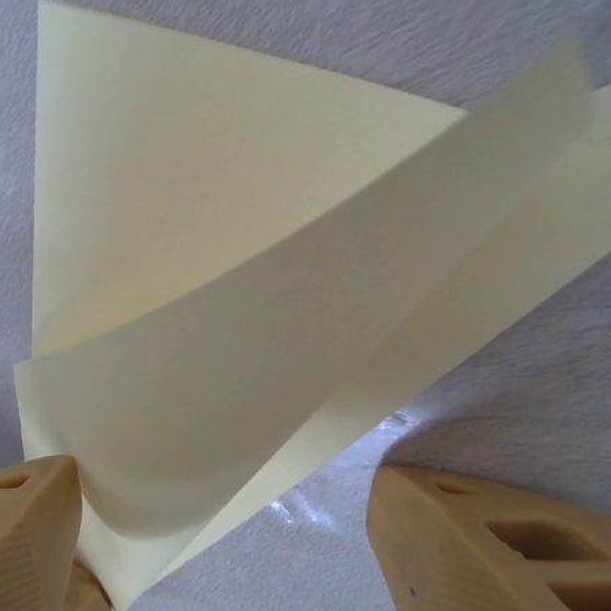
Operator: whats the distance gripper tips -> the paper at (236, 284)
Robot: 36 millimetres
